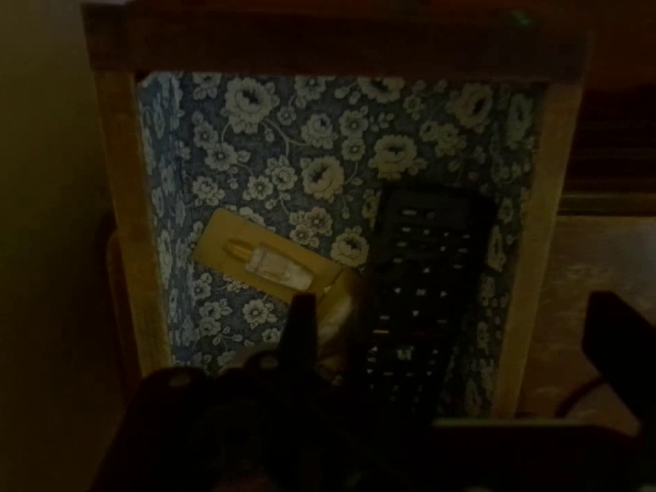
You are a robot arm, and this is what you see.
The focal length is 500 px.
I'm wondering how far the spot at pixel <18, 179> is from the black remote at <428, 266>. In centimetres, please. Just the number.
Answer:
38.7
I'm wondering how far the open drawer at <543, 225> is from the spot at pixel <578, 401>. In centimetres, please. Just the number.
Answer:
22.5
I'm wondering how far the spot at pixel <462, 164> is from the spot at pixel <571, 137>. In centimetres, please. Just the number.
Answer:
6.3
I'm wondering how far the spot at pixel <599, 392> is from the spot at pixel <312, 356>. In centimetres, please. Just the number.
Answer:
32.1
